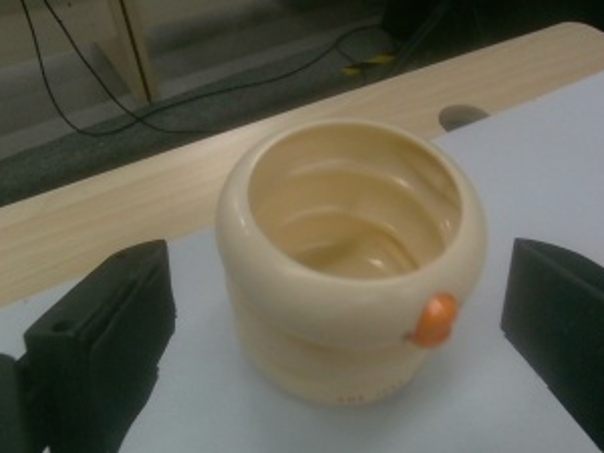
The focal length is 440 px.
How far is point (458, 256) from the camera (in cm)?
14.5
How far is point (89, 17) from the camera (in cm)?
114.5
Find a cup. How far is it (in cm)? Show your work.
Position in the image: (351, 220)
Edge pixels: (276, 380), (400, 132)
Span in the image = √((400 - 276)² + (380 - 132)²) = 277 px
Real span ≈ 12.0 cm
Distance = focal length × real span / span in the image = 440 × 12.0 / 277 = 19.1 cm
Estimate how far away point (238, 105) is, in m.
1.44
